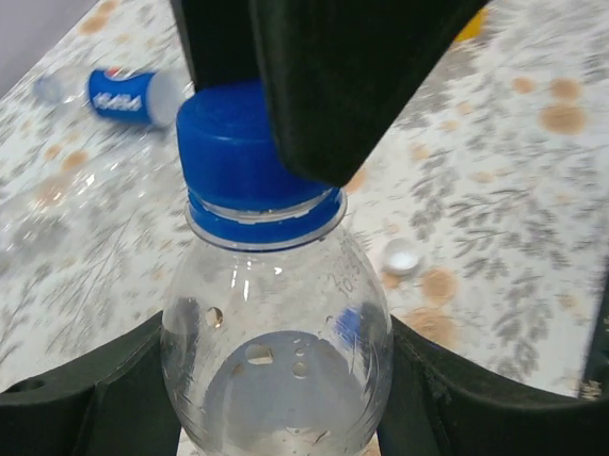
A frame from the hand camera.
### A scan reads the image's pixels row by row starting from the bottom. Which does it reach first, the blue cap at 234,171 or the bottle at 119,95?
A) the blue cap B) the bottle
A

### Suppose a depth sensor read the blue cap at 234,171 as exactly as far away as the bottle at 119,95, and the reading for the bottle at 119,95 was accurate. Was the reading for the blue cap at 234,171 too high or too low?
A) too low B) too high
B

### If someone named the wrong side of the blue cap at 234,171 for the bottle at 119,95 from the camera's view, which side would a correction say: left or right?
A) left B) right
A

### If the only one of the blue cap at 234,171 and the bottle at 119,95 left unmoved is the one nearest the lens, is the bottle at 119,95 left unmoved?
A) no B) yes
A

